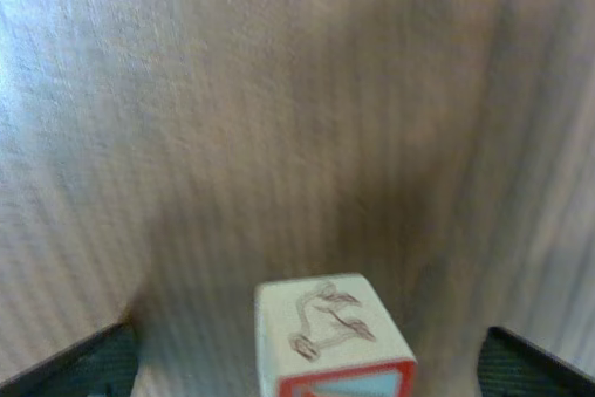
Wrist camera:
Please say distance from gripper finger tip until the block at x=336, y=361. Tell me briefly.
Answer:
approx 0.8 inches
